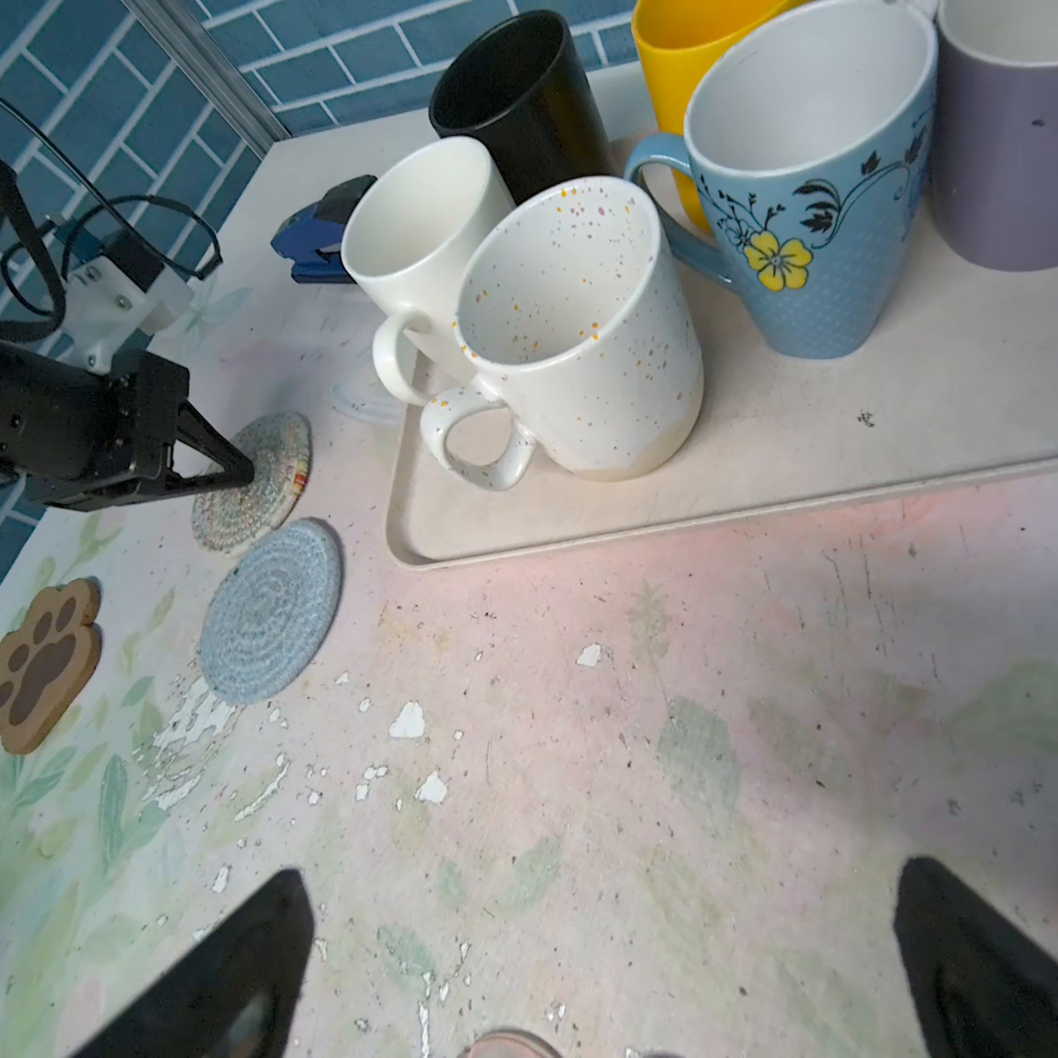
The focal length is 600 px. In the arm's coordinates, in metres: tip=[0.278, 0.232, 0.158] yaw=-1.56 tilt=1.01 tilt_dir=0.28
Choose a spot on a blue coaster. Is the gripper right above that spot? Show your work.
Blue coaster: pixel (279, 592)
Where the gripper would land: (752, 889)
Offset right in the picture ≈ -0.268 m
Offset up in the picture ≈ 0.154 m
Picture right, in the arm's axes = (cos(yaw), sin(yaw)) = (cos(-1.56), sin(-1.56)) = (0.011, -1.000)
Picture up, in the arm's axes = (-sin(yaw), cos(yaw)) = (1.000, 0.011)
Move = offset right × picture right + offset up × picture up = -0.268 × (0.011, -1.000) + 0.154 × (1.000, 0.011) = (0.151, 0.270) m
Goal = tip + move = (0.278, 0.232) + (0.151, 0.270) = (0.429, 0.502) m
Length of the move = √(0.151² + 0.270²) = 0.309 m
Lined up (within 0.02 m)? 0.309 ≥ 0.02, so no
